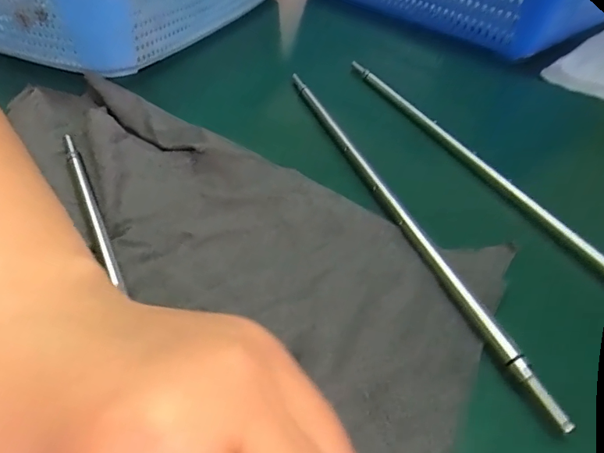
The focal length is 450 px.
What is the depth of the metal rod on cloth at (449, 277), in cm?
23.9
